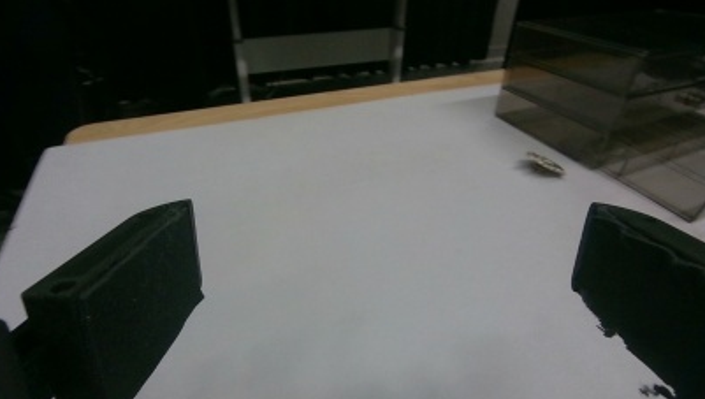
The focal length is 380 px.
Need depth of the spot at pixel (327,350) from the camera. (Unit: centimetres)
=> about 20.1 centimetres
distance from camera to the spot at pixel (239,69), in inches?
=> about 65.2 inches
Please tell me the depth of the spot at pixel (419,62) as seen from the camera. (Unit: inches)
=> about 98.5 inches
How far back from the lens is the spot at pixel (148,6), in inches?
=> about 57.1 inches
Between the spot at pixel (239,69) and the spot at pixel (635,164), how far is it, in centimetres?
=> about 159.3 centimetres
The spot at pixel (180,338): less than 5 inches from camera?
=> no
